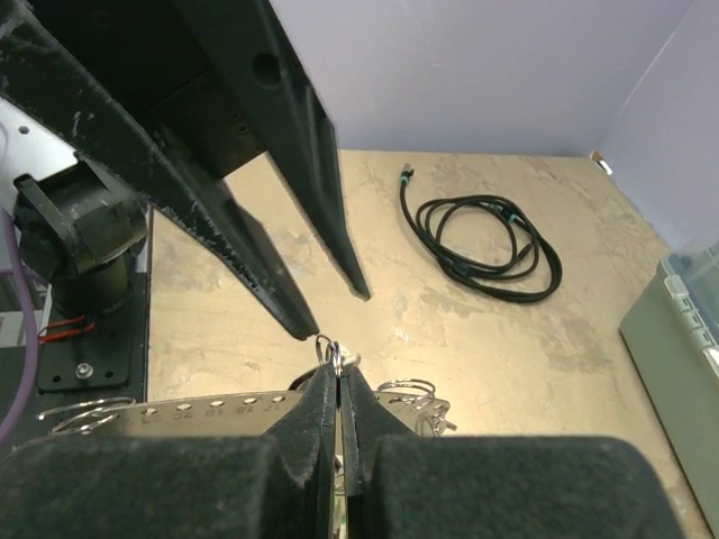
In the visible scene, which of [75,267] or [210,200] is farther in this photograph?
[75,267]

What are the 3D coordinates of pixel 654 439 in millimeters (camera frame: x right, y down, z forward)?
(295, 171, 489)

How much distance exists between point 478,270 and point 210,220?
1.567 feet

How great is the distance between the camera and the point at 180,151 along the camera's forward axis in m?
0.15

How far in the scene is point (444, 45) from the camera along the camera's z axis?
0.67 metres

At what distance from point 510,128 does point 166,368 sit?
2.114 ft

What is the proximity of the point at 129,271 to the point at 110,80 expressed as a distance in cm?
38.2

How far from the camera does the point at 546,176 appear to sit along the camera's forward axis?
0.78 metres

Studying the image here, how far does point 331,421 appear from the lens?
0.10m

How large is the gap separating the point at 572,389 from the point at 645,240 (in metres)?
0.33

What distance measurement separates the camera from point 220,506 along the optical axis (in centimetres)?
3.1

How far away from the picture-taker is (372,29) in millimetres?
627

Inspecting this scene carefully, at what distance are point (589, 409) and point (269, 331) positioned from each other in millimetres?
334

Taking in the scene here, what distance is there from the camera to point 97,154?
130mm

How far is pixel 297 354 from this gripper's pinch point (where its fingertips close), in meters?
0.33

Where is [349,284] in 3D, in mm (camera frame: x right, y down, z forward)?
(-3, 5, 164)

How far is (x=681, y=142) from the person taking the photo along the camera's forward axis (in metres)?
0.73

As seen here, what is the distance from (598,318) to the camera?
590 millimetres

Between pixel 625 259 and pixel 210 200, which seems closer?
pixel 210 200

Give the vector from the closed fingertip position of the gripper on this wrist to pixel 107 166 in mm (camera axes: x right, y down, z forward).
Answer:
(-64, -57, -15)

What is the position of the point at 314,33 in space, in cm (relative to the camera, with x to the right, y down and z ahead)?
(-5.8, -29.6, 61.2)

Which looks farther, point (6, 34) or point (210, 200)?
point (210, 200)

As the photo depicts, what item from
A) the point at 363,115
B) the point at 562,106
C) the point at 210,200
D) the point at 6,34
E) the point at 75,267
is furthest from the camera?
the point at 562,106

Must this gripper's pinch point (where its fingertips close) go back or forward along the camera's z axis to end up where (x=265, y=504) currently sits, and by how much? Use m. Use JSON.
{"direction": "back", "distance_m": 0.111}

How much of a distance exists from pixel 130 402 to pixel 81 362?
5.8 cm

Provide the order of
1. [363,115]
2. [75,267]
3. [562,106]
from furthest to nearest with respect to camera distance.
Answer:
[562,106]
[363,115]
[75,267]

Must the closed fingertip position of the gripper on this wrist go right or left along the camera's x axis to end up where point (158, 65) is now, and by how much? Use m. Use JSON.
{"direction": "left", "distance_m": 0.052}
